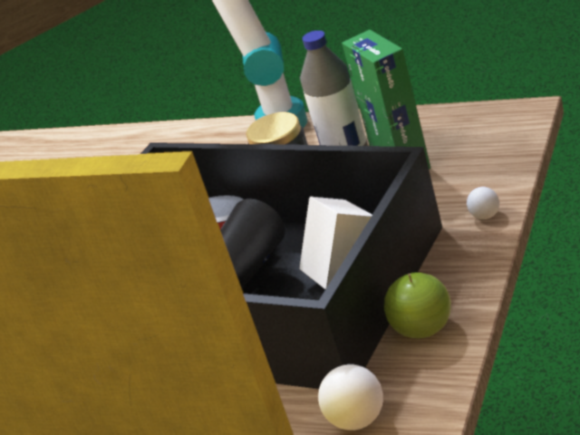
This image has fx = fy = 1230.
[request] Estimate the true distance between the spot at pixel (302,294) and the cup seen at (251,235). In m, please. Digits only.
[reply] 0.10
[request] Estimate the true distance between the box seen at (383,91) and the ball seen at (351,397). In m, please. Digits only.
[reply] 0.48
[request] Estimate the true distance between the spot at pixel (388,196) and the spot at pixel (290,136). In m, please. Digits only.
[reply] 0.28
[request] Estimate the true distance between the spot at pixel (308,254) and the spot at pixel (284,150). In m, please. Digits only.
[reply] 0.16
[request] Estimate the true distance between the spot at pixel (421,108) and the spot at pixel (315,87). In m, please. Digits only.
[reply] 0.21
